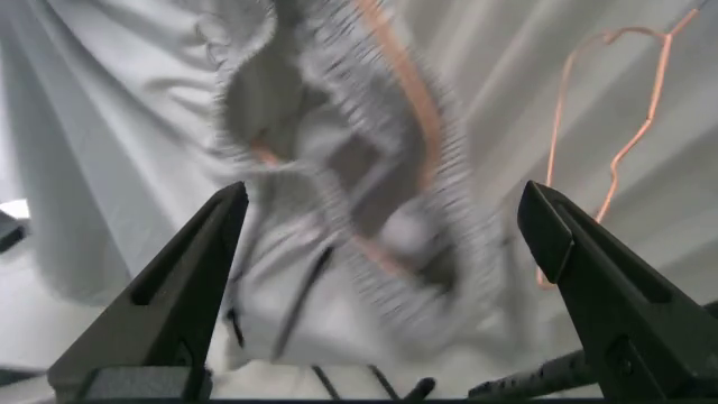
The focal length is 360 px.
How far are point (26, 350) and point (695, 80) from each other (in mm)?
1624

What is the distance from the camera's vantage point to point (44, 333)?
903mm

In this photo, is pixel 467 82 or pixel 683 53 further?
pixel 467 82

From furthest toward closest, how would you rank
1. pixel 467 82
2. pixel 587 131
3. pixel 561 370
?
pixel 467 82, pixel 587 131, pixel 561 370

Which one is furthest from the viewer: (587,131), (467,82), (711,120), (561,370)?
(467,82)

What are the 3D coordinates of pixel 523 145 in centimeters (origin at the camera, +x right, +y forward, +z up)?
(50.2, 108.4, 16.6)

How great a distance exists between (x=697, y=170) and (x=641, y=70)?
9.75 inches

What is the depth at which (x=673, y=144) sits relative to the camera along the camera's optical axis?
788 millimetres

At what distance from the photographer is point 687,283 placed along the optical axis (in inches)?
33.24

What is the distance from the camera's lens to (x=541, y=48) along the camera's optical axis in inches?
37.25

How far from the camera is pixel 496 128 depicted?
114.1 centimetres

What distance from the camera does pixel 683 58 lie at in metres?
0.743

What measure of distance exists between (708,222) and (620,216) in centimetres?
16.4

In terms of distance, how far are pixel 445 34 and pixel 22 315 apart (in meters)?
1.422

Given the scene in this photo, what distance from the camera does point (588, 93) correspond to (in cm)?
89.8

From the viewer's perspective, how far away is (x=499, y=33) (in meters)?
1.023

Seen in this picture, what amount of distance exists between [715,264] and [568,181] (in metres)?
0.354

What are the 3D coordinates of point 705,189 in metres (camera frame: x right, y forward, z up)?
(0.754, 0.773, 0.025)

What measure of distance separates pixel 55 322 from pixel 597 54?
1505 millimetres

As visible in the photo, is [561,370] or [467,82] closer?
[561,370]

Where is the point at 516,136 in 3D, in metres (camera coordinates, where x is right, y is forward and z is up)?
(0.488, 1.098, 0.195)

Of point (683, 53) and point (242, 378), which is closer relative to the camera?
point (683, 53)

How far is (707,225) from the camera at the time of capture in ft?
2.545
